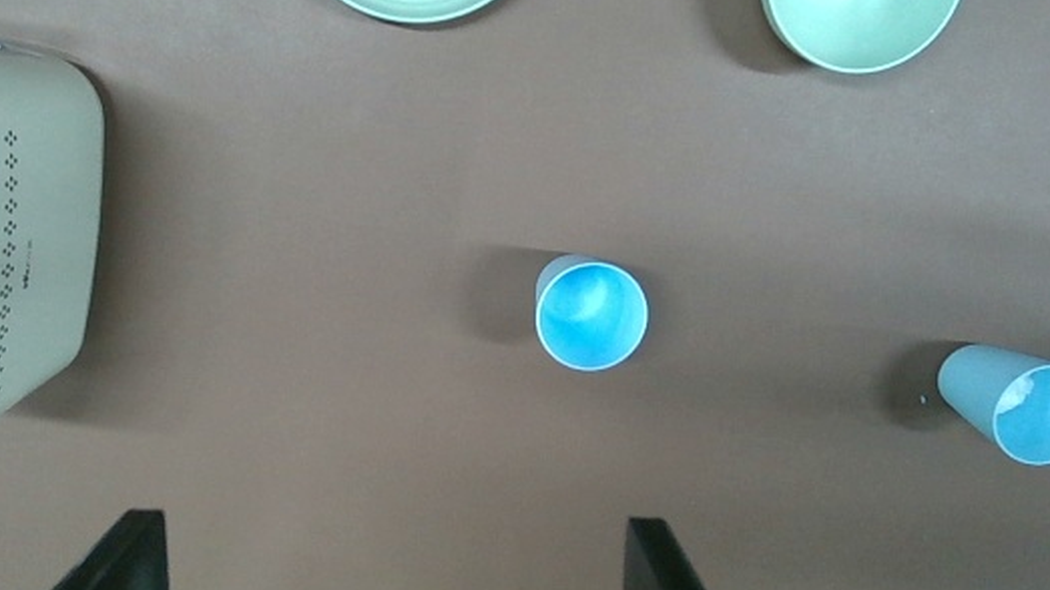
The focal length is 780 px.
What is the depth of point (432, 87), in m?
0.586
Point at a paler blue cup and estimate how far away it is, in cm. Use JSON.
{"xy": [1022, 402], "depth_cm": 57.4}
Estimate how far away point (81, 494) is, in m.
0.653
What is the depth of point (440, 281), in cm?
61.7
